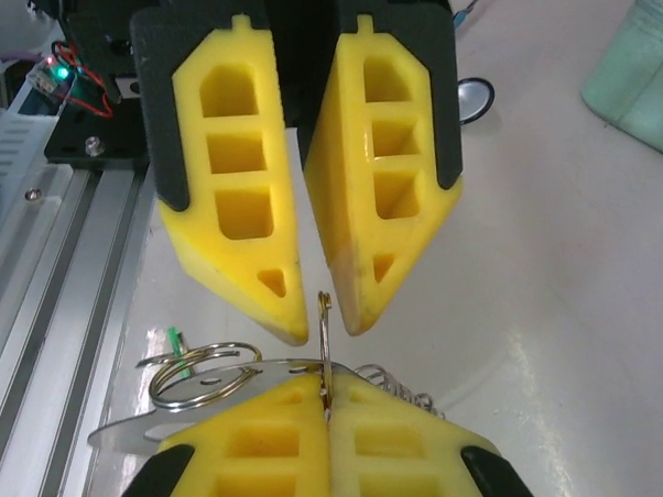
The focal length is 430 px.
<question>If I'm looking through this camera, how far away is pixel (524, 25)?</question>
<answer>Close to 45.1 cm.</answer>
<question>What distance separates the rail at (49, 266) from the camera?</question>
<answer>Looks like 24.7 cm.</answer>
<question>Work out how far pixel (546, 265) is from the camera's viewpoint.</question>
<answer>About 27.5 cm from the camera.</answer>
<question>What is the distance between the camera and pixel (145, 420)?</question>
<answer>Estimated at 20.2 cm.</answer>
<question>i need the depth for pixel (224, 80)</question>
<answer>It's about 8.5 cm away.</answer>
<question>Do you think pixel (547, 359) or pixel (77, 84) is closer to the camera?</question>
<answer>The nearer one is pixel (547, 359).</answer>
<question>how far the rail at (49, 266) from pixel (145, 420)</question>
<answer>Somewhere around 11.4 cm.</answer>
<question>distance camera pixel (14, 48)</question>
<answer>Estimated at 36.1 cm.</answer>
